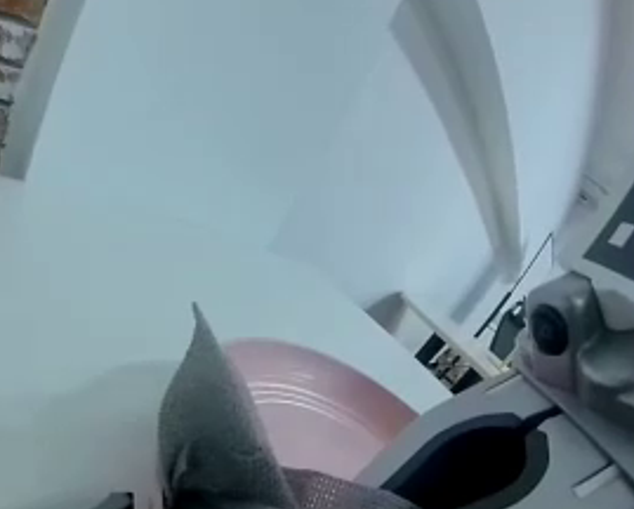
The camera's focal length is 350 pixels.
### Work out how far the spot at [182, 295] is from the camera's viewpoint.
0.275m

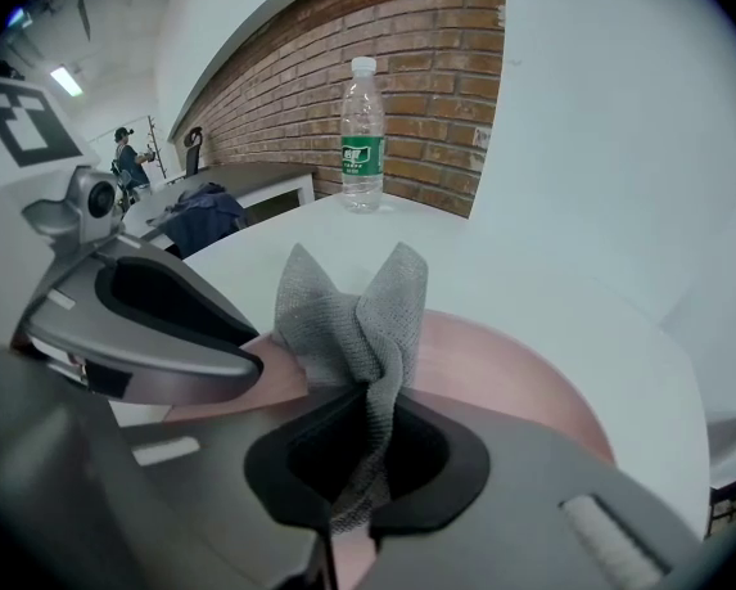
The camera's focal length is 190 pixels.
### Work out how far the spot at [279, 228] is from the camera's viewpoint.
0.274m

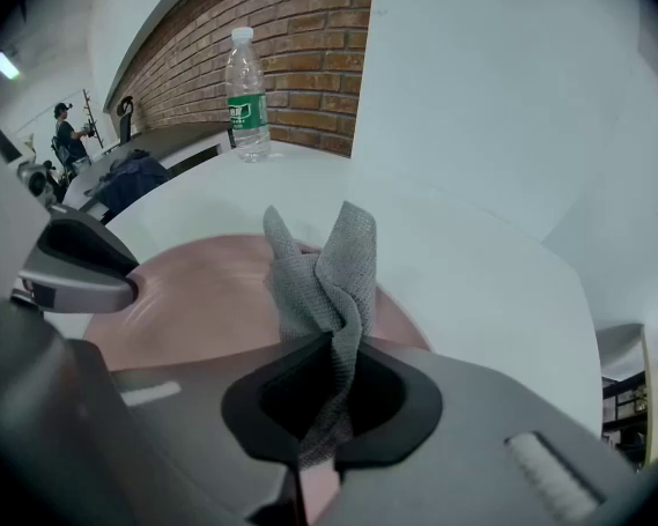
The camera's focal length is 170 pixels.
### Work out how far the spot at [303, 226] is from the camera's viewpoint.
0.187m

